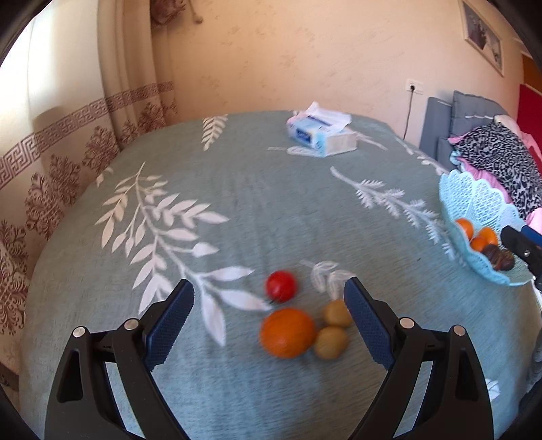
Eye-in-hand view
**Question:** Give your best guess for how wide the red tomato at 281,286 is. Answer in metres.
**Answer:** roughly 0.028 m

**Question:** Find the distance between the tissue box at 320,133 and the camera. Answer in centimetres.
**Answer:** Close to 34.2 cm.

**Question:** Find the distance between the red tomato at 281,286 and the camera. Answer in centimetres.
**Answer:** Its depth is about 16.3 cm.

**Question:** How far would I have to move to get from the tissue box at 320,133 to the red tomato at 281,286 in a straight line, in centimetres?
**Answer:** 29.0 cm

